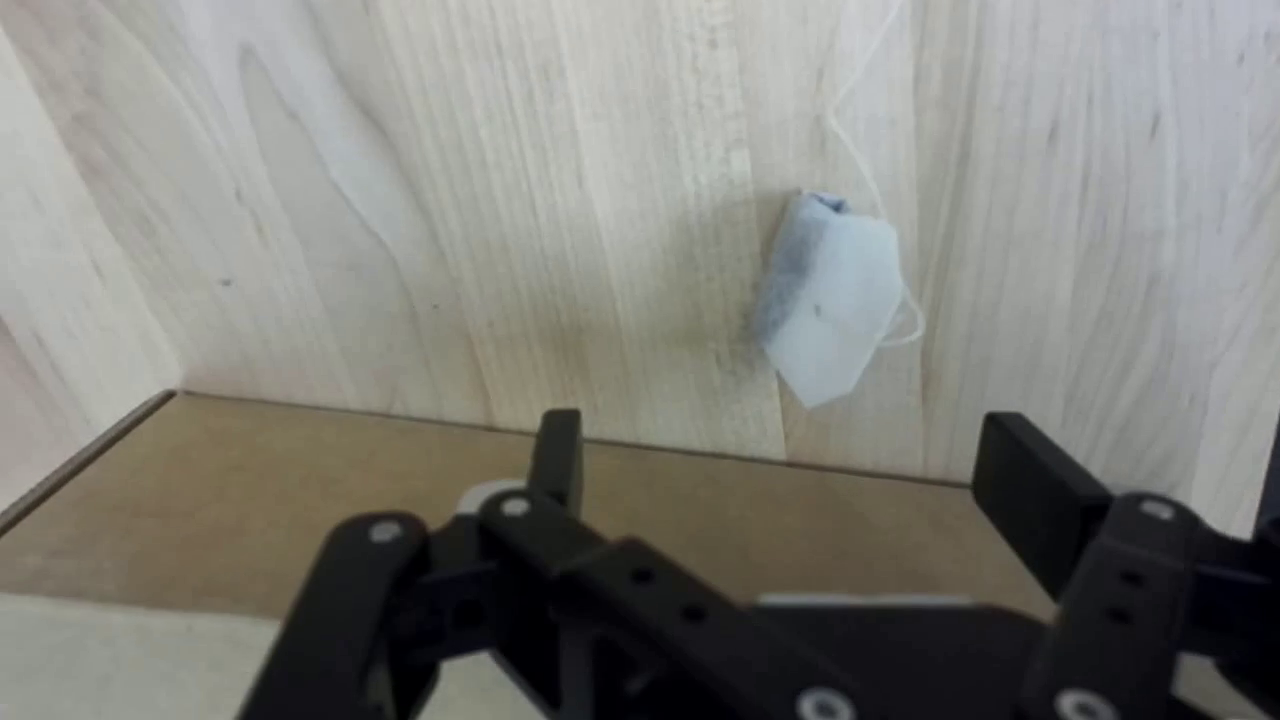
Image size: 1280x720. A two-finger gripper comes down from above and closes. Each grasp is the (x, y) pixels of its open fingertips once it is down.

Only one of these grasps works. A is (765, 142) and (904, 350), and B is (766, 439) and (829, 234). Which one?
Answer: A

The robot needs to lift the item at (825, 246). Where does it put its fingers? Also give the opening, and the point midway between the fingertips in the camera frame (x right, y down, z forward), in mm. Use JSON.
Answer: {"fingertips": [[737, 390], [899, 153]], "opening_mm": 73, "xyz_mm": [43, -21, 189]}

